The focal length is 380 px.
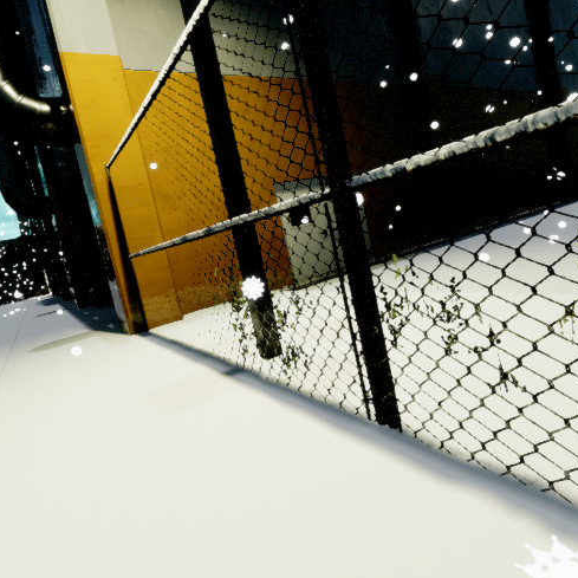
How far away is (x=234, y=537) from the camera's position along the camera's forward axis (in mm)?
1652

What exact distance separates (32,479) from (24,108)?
23.5ft

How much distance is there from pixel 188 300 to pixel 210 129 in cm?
481

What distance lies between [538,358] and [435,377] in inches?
27.1

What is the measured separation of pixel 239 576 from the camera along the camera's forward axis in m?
1.47

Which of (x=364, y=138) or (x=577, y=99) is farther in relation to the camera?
(x=364, y=138)

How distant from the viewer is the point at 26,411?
12.4ft

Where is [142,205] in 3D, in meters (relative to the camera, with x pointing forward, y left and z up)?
(6.78, 2.70, 1.56)

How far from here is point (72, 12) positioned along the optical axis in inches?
239

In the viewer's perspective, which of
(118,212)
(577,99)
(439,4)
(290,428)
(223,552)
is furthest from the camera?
(439,4)

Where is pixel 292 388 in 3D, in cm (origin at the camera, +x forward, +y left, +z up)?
(302, -2, -76)

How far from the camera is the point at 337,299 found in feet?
19.6

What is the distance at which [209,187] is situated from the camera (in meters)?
8.03

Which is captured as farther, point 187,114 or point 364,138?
point 364,138

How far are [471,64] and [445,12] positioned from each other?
6.82 ft

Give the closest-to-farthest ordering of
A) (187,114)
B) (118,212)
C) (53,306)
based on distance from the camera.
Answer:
(118,212) < (187,114) < (53,306)

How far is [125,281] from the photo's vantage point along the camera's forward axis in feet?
21.8

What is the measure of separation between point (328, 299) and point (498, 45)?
50.5ft

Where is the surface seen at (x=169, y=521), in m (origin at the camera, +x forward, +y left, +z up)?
(1.82, 0.56, -1.07)

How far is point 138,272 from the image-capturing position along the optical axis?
678 cm

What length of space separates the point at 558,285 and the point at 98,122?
24.3 feet

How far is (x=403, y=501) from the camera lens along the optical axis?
165 cm

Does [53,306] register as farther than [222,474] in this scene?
Yes
